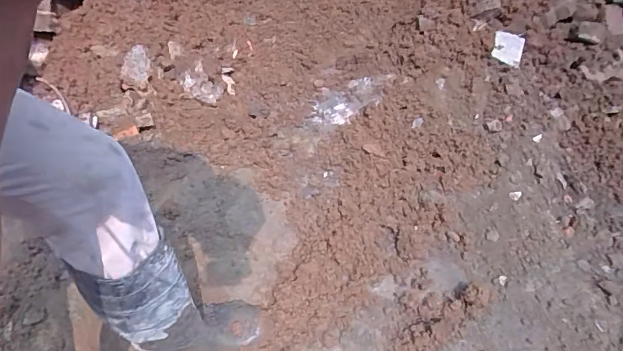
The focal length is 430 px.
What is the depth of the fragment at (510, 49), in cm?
146.4
